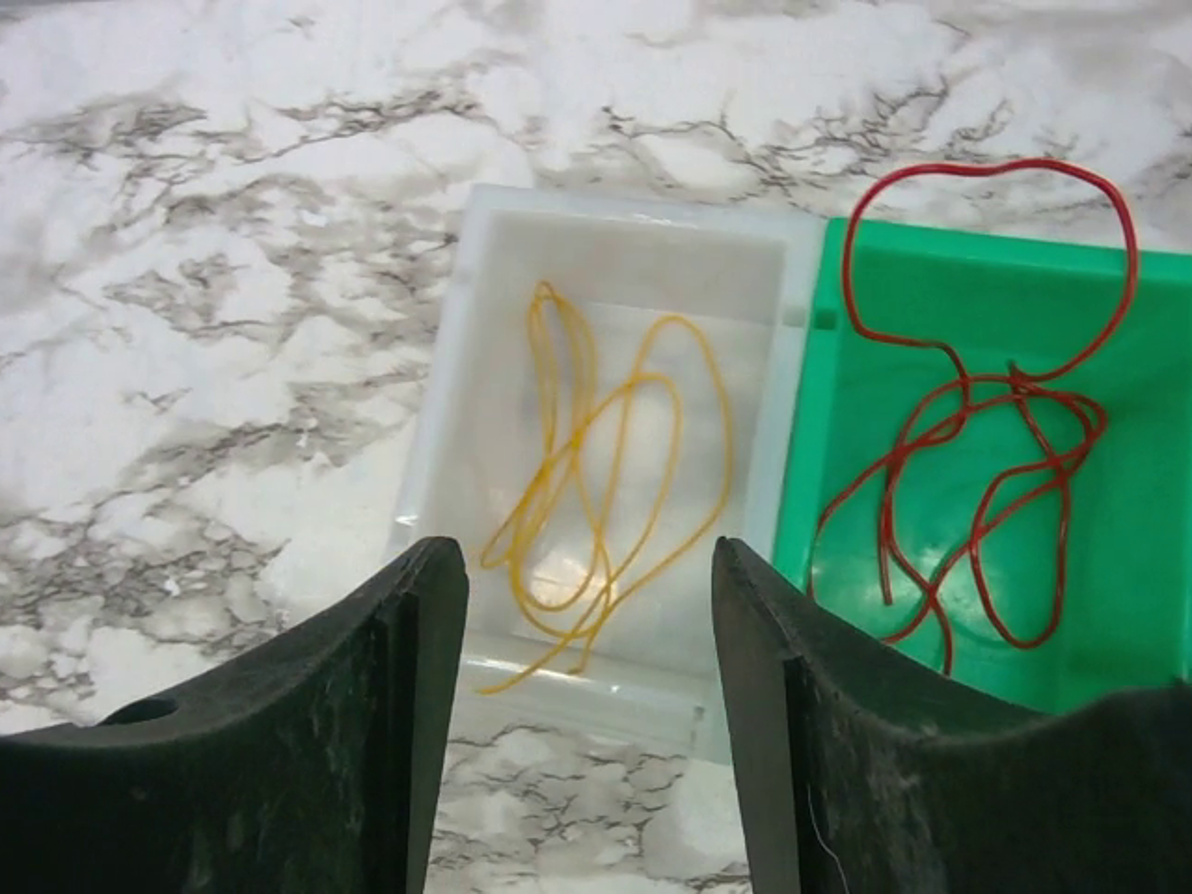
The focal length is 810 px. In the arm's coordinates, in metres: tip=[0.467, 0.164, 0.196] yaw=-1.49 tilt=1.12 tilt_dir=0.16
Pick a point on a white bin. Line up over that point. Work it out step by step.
White bin: at (621, 209)
Where the gripper would land: (675, 606)
Gap right in the picture ≈ -0.008 m
Gap up in the picture ≈ 0.127 m
Picture right, in the arm's axes = (cos(yaw), sin(yaw)) = (cos(-1.49), sin(-1.49)) = (0.081, -0.997)
Picture up, in the arm's axes = (-sin(yaw), cos(yaw)) = (0.997, 0.081)
Move = gap right × picture right + gap up × picture up = -0.008 × (0.081, -0.997) + 0.127 × (0.997, 0.081) = (0.126, 0.018) m
Target = tip + move = (0.467, 0.164) + (0.126, 0.018) = (0.593, 0.182) m
Length of the move = √(0.126² + 0.018²) = 0.127 m
Lined up to begin with (within 0.02 m)? 0.127 ≥ 0.02, so no
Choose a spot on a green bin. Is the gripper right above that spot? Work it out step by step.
Green bin: at (984, 308)
Where the gripper would land: (675, 606)
Gap right in the picture ≈ 0.110 m
Gap up in the picture ≈ 0.091 m
Picture right, in the arm's axes = (cos(yaw), sin(yaw)) = (cos(-1.49), sin(-1.49)) = (0.081, -0.997)
Picture up, in the arm's axes = (-sin(yaw), cos(yaw)) = (0.997, 0.081)
Move = gap right × picture right + gap up × picture up = 0.110 × (0.081, -0.997) + 0.091 × (0.997, 0.081) = (0.100, -0.102) m
Target = tip + move = (0.467, 0.164) + (0.100, -0.102) = (0.567, 0.062) m
Length of the move = √(0.100² + (-0.102)²) = 0.143 m
Lined up (within 0.02 m)? 0.143 ≥ 0.02, so no
